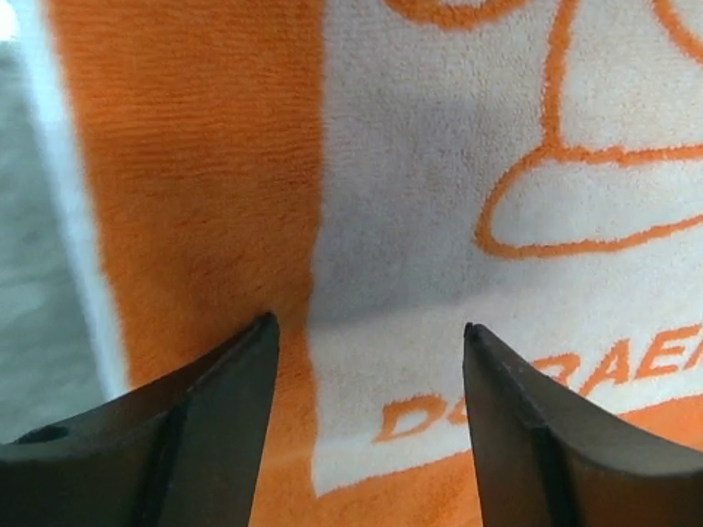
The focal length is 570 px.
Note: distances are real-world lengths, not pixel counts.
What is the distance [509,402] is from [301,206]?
6.7cm

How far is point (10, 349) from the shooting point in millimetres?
146

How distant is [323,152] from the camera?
0.419 feet

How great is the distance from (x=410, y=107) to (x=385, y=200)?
24 mm

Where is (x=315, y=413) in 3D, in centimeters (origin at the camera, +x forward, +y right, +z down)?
(17.7, -1.1, 4.6)

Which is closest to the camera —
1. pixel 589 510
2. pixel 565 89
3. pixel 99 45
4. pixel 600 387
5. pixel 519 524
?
pixel 589 510

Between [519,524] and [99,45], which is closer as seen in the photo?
[519,524]

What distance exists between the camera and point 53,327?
0.146 metres

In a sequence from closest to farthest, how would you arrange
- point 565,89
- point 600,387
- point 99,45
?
point 99,45 < point 565,89 < point 600,387

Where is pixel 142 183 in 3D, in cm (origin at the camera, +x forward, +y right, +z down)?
(12.4, -4.4, -1.7)

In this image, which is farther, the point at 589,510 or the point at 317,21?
the point at 317,21

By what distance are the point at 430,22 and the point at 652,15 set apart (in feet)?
0.177

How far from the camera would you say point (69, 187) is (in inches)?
4.93

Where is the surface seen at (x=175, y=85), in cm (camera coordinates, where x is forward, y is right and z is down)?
(11.4, -3.4, -3.5)

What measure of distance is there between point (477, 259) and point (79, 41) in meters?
0.105

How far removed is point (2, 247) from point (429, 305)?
4.13 inches

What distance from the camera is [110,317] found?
0.146m

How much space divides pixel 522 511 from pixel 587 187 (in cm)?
9.6

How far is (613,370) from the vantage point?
20.5 cm

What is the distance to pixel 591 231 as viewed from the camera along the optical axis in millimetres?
161

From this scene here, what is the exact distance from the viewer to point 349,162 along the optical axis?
0.428ft

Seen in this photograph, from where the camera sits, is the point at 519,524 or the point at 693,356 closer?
the point at 519,524

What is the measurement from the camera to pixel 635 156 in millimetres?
148
